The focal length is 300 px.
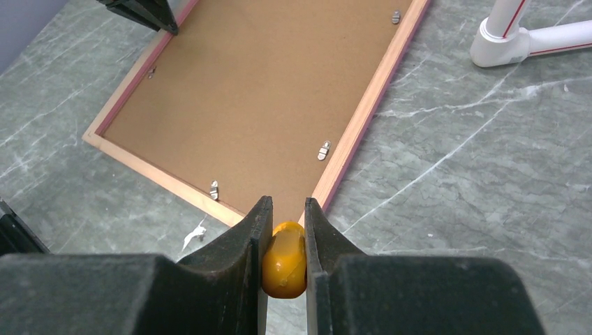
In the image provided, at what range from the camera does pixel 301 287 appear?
0.096 metres

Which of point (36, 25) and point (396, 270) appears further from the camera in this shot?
point (36, 25)

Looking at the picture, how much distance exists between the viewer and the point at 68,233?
0.376 meters

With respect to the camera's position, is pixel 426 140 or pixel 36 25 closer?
pixel 426 140

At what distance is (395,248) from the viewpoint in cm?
28.5

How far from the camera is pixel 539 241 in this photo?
260mm

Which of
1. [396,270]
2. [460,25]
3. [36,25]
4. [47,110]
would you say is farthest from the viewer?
[36,25]

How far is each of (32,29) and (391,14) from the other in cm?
63.2

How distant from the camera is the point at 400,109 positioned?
33.2 centimetres

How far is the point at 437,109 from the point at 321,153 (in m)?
0.133

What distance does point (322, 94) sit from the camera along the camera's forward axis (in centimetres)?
35.0

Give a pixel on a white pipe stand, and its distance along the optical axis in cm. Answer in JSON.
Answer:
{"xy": [504, 42], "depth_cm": 28.0}

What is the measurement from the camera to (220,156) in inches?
13.84

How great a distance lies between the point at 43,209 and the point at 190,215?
0.223m

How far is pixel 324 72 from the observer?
360 mm

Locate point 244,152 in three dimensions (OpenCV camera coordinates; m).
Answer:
(-0.065, -0.016, 0.346)

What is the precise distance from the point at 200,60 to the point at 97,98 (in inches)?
6.90

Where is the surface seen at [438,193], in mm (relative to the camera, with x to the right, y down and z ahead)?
(132, 27, 293)
